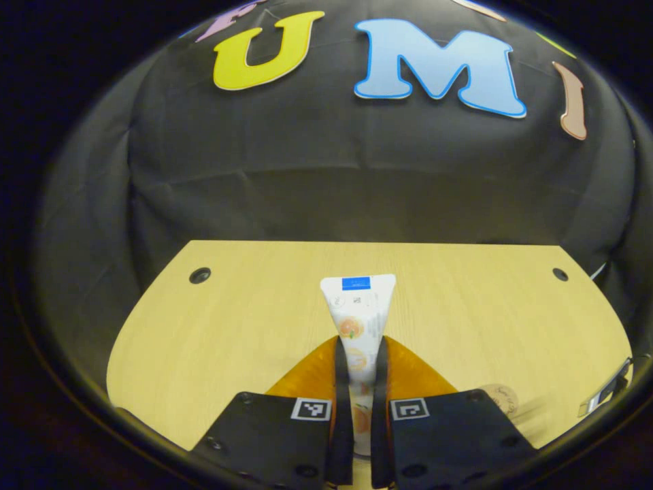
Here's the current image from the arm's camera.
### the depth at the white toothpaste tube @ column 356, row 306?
13.0 cm

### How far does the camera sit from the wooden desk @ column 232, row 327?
34.2 cm

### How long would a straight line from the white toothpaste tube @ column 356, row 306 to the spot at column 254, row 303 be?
31.8 cm

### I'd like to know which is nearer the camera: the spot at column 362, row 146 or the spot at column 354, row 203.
the spot at column 362, row 146

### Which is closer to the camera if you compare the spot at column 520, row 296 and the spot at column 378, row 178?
the spot at column 520, row 296

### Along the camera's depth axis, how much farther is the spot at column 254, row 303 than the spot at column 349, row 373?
28.1 cm

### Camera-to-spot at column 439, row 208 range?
49.8 cm

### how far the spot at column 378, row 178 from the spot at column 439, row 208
18.0 cm

